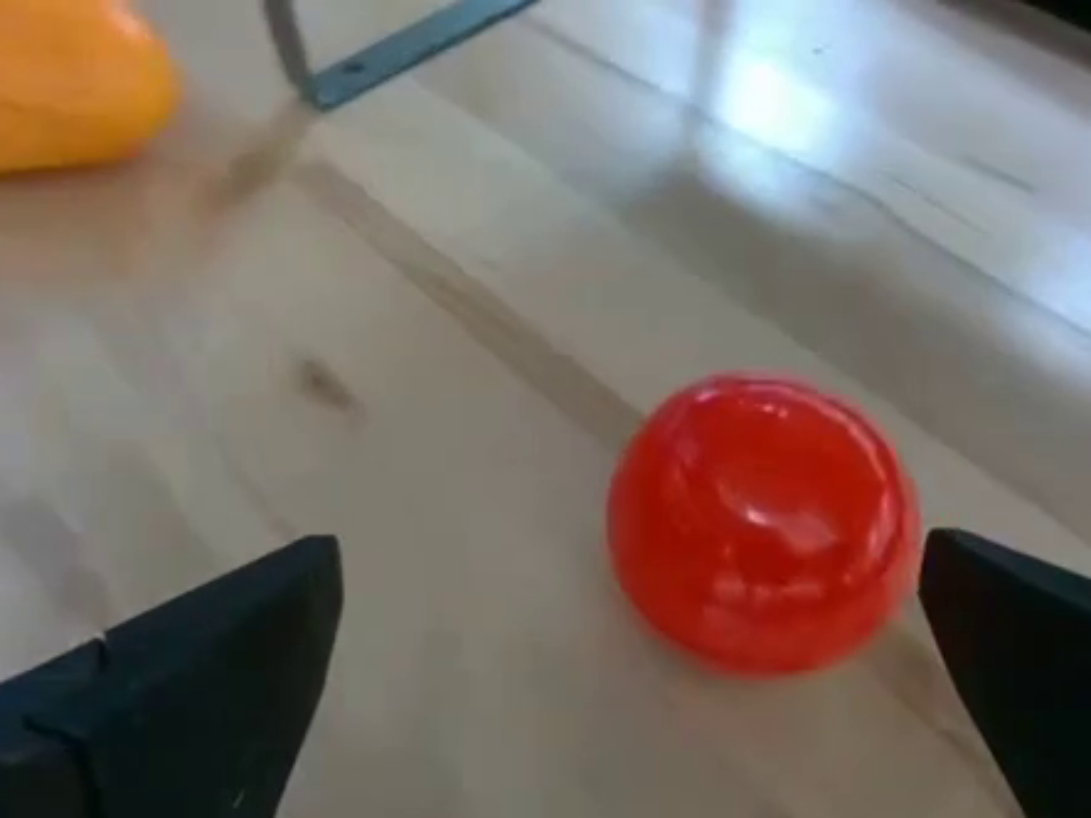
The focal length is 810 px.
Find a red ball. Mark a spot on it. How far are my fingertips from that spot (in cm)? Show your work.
Where the fingertips would meet: pixel (652, 576), depth ≈ 10.9 cm
Red ball: pixel (759, 523), depth ≈ 13.0 cm
Ahead = object depth - fingertip depth = 13.0 - 10.9 = 2.1 cm
Right of the fingertips ≈ 1.9 cm
Down from the fingertips ≈ -0.5 cm
Distance = √(ahead² + right² + down²) = √(2.1² + 1.9² + (-0.5)²) = 2.9 cm
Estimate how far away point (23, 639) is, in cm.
15.7
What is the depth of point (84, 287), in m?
0.207
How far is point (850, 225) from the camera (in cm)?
22.1
